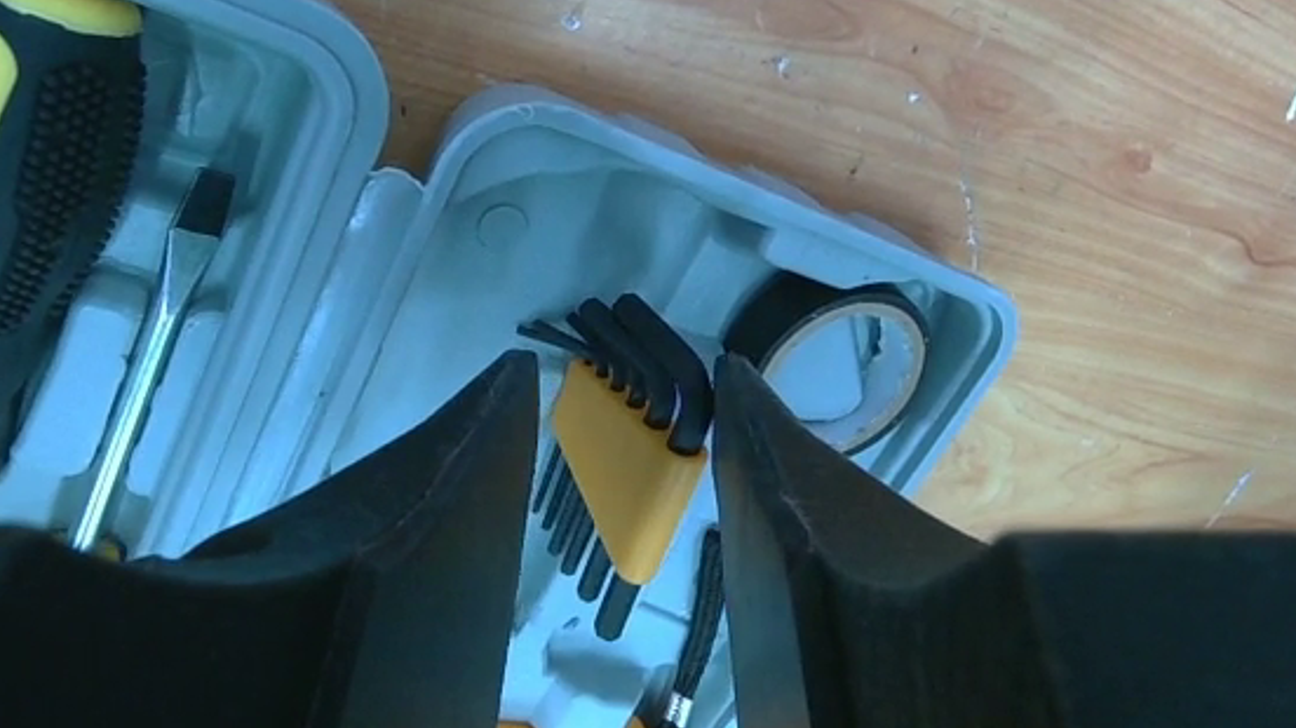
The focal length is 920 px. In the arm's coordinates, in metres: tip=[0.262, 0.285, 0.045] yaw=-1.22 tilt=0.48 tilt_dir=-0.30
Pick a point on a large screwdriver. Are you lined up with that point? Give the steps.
Large screwdriver: at (29, 88)
Spot straight below the gripper: (623, 380)
Gap right in the image ≈ -0.071 m
Gap up in the image ≈ 0.055 m
Image right, in the arm's axes = (cos(yaw), sin(yaw)) = (cos(-1.22), sin(-1.22)) = (0.344, -0.939)
Image up, in the arm's axes = (-sin(yaw), cos(yaw)) = (0.939, 0.344)
Move = gap right * image right + gap up * image up = -0.071 * (0.344, -0.939) + 0.055 * (0.939, 0.344) = (0.027, 0.086) m
Goal = tip + move = (0.262, 0.285) + (0.027, 0.086) = (0.289, 0.371) m
Distance to move = sqrt(0.027^2 + 0.086^2) = 0.090 m
Lined up (within 0.02 m)? 0.090 >= 0.02, so no
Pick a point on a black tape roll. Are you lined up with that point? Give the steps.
Black tape roll: at (792, 311)
Spot straight below the gripper: (623, 380)
Gap right in the image ≈ 0.037 m
Gap up in the image ≈ -0.002 m
Image right, in the arm's axes = (cos(yaw), sin(yaw)) = (cos(-1.22), sin(-1.22)) = (0.344, -0.939)
Image up, in the arm's axes = (-sin(yaw), cos(yaw)) = (0.939, 0.344)
Move = gap right * image right + gap up * image up = 0.037 * (0.344, -0.939) + (-0.002) * (0.939, 0.344) = (0.011, -0.035) m
Goal = tip + move = (0.262, 0.285) + (0.011, -0.035) = (0.273, 0.250) m
Distance to move = sqrt(0.011^2 + (-0.035)^2) = 0.037 m
Lined up (within 0.02 m)? 0.037 >= 0.02, so no
